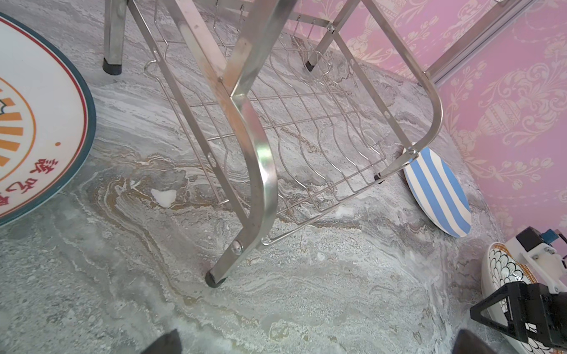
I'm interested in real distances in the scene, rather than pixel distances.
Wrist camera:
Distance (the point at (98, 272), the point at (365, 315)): 266 millimeters
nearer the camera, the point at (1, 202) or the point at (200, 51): the point at (200, 51)
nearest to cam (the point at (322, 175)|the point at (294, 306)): the point at (294, 306)
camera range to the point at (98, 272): 225 millimeters
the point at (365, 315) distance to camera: 318 millimeters
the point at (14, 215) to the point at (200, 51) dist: 155 millimeters
